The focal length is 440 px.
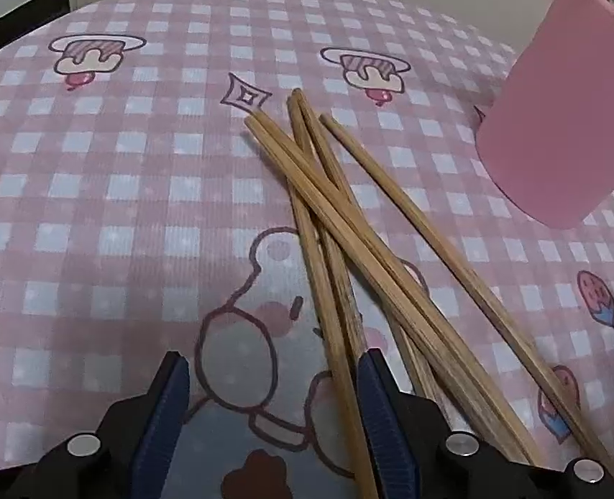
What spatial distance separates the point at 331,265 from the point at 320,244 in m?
0.01

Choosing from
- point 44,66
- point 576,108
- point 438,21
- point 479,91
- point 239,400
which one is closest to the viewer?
point 239,400

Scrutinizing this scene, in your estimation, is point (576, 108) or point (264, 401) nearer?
point (264, 401)

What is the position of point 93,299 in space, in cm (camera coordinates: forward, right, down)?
(13.3, -6.9, 1.6)

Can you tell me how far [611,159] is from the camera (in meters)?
0.16

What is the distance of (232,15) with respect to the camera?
242mm

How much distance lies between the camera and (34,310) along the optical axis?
12.4cm

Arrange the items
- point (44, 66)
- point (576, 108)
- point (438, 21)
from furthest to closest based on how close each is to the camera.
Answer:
point (438, 21)
point (44, 66)
point (576, 108)

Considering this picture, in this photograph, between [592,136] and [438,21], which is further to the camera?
[438,21]

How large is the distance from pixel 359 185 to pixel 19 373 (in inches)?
5.83

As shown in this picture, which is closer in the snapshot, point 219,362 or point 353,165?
point 219,362

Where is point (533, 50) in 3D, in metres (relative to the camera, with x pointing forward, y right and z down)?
(0.173, 0.107, -0.091)

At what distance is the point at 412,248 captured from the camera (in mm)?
175

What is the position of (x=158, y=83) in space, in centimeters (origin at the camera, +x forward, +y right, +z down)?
(19.4, -7.0, -7.9)

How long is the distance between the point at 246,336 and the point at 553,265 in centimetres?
14.9

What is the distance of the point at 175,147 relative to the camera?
0.17 m

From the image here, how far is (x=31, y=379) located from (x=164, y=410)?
56 millimetres

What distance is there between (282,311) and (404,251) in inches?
2.24

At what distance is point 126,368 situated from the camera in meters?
0.12

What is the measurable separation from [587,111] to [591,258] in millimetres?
85

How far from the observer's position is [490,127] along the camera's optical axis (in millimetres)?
211

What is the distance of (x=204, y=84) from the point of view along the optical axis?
200 millimetres

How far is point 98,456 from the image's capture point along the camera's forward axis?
0.230 feet
